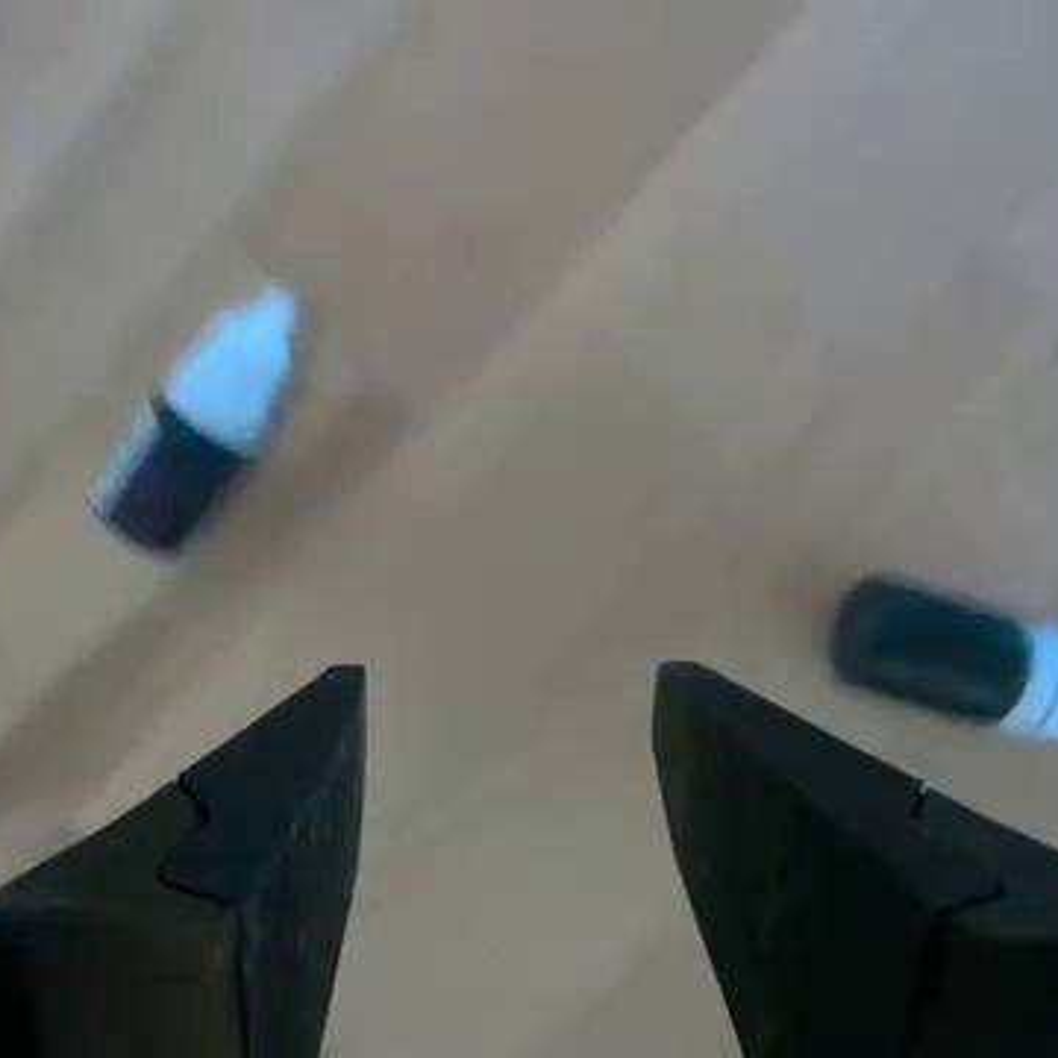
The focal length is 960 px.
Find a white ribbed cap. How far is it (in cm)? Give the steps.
Location: (227, 380)
Opposite edges: (200, 431), (290, 297)
Span in pixels = √((290 - 200)² + (431 - 297)²) = 161 px
Physical span ≈ 2.7 cm
Depth = focal length · physical span / span in pixels = 960 · 2.7 / 161 = 16.1 cm
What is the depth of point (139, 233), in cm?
17.0
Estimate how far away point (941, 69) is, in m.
0.148
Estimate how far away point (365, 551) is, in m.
0.171
